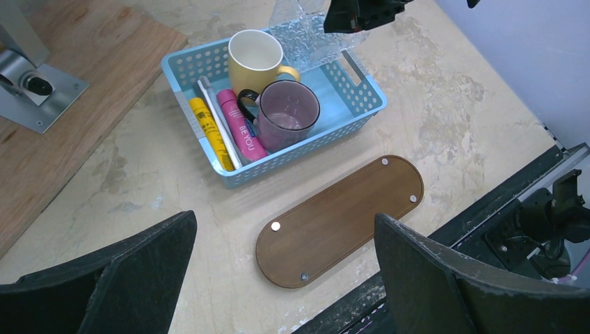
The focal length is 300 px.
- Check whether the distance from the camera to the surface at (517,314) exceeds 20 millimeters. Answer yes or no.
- yes
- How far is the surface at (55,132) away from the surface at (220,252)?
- 292 millimeters
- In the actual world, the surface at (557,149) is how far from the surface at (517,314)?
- 811 millimeters
